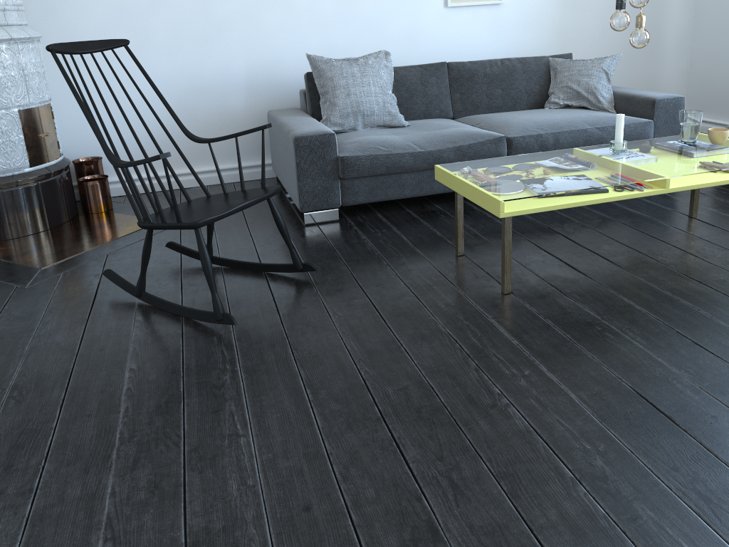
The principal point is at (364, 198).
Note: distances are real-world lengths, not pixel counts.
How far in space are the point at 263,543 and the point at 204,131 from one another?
3173mm

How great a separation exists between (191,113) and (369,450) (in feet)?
9.86

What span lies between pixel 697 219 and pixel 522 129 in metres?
1.00

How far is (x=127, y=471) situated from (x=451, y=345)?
1019 mm

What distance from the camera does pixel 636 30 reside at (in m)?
2.46

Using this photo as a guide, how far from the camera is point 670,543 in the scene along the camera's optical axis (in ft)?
4.11

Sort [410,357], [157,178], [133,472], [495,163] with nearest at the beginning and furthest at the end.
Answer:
[133,472] → [410,357] → [157,178] → [495,163]

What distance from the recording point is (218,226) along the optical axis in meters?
3.35

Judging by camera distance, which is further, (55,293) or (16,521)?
(55,293)

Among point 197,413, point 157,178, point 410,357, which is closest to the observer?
point 197,413

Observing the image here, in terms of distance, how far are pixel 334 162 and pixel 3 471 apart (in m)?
2.02

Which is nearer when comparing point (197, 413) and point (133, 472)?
point (133, 472)

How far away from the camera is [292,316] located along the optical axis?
230 cm

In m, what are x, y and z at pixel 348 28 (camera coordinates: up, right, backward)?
(1.15, -0.11, -4.22)

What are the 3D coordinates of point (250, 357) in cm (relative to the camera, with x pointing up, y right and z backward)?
(-51, -37, -204)

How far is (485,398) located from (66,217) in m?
2.78

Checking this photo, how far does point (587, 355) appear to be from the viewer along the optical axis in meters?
1.93

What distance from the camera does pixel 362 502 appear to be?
1.40 metres

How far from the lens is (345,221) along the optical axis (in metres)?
3.33

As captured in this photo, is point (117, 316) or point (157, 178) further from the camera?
point (157, 178)

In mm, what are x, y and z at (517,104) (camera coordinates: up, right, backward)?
(634, 1026, -4214)

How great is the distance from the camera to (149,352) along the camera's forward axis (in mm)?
2098

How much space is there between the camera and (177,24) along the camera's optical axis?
12.9 ft
